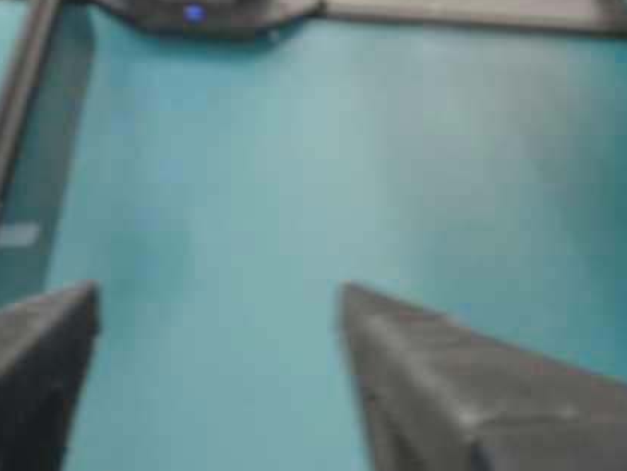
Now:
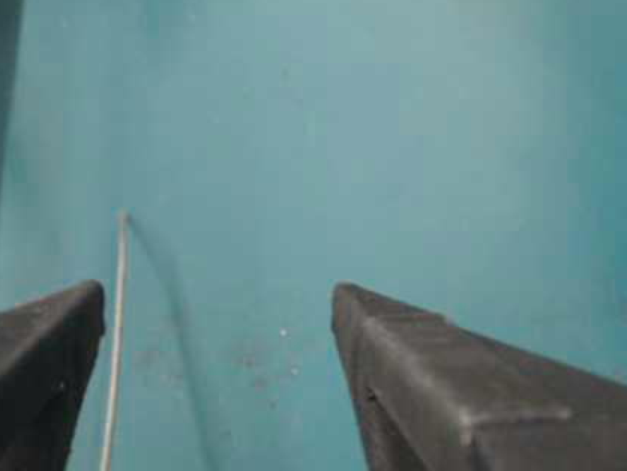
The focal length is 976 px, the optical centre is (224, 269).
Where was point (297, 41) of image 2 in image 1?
[250, 359]
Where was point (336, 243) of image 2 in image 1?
out of view
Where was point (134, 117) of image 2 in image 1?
[120, 406]
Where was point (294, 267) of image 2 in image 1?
out of view
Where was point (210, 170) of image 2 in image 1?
[177, 450]
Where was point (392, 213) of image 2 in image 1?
out of view
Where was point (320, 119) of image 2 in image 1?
[265, 418]
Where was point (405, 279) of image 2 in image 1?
out of view
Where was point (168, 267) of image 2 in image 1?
out of view
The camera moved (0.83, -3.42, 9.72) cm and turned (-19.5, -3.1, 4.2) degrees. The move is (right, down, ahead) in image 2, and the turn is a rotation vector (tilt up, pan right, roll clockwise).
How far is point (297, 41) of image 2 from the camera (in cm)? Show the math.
Same point in image 1: (250, 359)
Lens distortion: small
Corrected for the turn = (250, 359) rotated by (19.5, 3.1, -4.2) degrees = (299, 17)
Shift in y = 17 - 41 = -24 px
Pixels from centre = 17 - 269 = -252 px
Depth = (focal length * move down - pixels from centre * move ahead) / shift = (976 * (-3.42) - (-252) * 9.72) / (-24) = (-3337.92 - (-2449.44)) / (-24) = -888.48 / (-24) = 37.0 cm
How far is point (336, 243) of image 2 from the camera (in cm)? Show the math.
Same point in image 1: out of view, so can't triangulate
Estimated depth ≈ 32.4 cm
